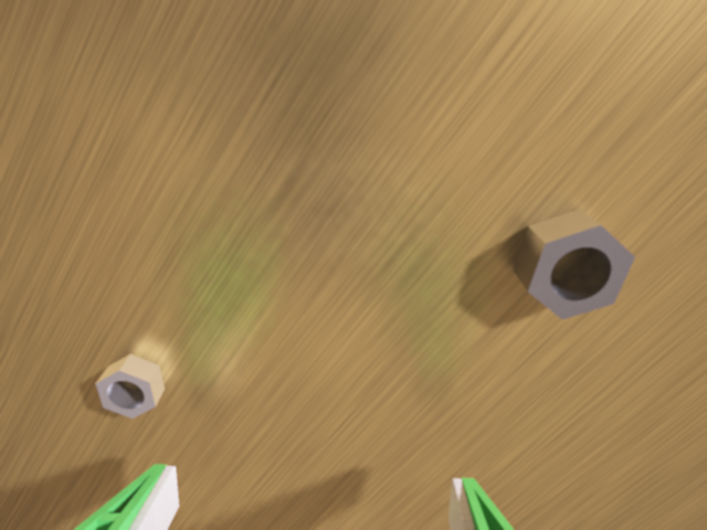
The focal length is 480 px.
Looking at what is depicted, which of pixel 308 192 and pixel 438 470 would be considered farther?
pixel 438 470

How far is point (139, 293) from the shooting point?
11.1 centimetres

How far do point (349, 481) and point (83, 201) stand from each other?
10.2 cm

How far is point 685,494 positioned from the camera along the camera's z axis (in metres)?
0.142

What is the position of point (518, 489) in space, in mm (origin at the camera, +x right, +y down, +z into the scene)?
(49, 66, 141)

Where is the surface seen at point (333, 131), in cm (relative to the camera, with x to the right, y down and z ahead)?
(-0.4, -2.7, 9.6)

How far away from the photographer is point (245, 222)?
4.10 inches

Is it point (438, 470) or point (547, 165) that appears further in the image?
point (438, 470)

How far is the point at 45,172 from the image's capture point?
0.099 meters

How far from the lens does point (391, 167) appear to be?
9.9cm

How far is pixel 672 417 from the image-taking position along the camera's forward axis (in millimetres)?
130

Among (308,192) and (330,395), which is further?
(330,395)

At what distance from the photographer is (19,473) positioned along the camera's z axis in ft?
0.445

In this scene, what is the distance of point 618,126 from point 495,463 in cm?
9.4

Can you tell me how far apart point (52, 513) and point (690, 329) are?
0.184 metres

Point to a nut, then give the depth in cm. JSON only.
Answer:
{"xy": [126, 395], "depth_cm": 12.1}

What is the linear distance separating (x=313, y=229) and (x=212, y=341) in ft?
0.128

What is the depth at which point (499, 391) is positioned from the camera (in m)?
0.125
